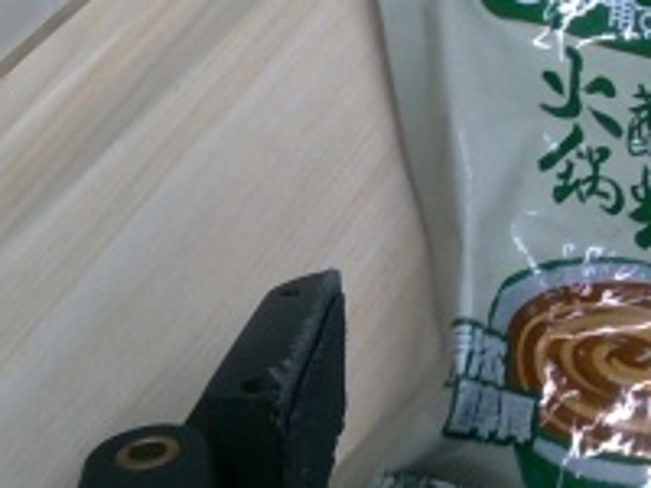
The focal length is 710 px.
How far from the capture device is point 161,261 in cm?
15.6

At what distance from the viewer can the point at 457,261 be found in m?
0.14

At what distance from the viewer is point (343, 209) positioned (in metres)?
0.16

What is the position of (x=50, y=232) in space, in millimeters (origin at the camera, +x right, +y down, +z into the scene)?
(-56, -2, 158)

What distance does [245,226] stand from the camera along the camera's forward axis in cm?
16.0

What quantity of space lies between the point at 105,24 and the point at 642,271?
137mm

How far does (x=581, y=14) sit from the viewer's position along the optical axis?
0.17 m

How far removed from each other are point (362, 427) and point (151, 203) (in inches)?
2.62

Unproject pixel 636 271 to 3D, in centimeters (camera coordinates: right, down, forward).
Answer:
(6.6, 0.6, 14.3)

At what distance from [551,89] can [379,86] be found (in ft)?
0.14

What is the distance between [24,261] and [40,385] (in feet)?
0.09

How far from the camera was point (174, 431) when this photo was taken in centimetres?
7.1

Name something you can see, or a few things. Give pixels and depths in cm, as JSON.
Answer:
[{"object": "sauce packet", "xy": [620, 219], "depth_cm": 14.9}]

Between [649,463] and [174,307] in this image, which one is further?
[174,307]

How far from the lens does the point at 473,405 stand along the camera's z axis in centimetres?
12.6

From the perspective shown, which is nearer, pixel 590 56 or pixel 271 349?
pixel 271 349

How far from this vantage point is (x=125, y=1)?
0.18 m

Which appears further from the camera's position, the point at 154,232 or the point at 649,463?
the point at 154,232
